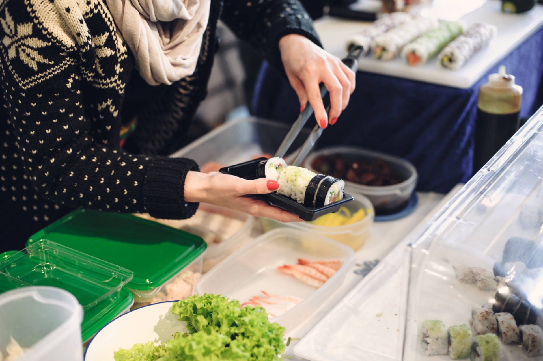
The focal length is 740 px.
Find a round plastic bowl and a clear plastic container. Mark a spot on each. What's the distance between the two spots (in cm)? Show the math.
Round plastic bowl: pixel (339, 231), depth ≈ 115.7 cm
Clear plastic container: pixel (273, 281), depth ≈ 112.0 cm
Gap across the image ≈ 12.5 cm
Depth gap = 115.7 − 112.0 = 3.7 cm
Distance = √(gap across the image² + depth gap²) = √(12.5² + 3.7²) = 13.0 cm
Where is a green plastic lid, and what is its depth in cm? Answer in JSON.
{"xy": [127, 244], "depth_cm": 107.5}
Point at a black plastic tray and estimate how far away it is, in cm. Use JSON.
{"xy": [280, 198], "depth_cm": 97.5}
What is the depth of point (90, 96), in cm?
102.9
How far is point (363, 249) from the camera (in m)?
1.200
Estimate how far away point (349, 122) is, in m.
1.436
